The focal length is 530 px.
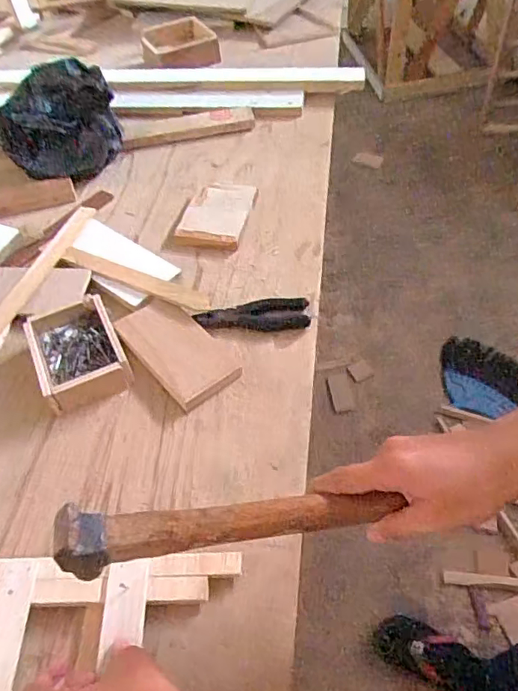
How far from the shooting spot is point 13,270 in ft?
2.431

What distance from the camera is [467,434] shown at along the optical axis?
0.382m

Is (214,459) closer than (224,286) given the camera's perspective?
Yes

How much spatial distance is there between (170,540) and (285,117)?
0.854 m

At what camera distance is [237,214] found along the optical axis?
79.6cm

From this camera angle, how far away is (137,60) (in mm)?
1261

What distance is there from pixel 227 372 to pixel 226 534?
11.05 inches

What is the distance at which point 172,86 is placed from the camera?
3.478 feet

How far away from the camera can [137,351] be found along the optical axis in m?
0.644

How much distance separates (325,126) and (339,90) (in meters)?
0.142

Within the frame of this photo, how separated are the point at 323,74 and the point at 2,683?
41.44 inches

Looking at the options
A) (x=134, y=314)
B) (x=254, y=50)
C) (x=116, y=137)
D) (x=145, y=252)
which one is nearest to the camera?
(x=134, y=314)

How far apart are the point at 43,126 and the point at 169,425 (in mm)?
631

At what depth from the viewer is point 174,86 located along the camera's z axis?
1.062 metres

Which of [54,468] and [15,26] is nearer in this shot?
[54,468]

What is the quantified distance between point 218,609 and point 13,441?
11.61 inches

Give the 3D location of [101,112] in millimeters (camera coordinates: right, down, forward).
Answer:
(-276, -408, 931)

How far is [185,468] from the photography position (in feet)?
1.822

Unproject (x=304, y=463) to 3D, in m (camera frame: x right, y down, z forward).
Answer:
(0.049, 0.126, 0.559)

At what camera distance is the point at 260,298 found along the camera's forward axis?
0.685 meters

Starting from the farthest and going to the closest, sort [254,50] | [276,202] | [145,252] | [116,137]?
[254,50] > [116,137] > [276,202] > [145,252]

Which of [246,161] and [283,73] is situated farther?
[283,73]

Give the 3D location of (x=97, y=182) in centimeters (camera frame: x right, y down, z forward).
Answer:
(-27.1, -27.3, 89.2)
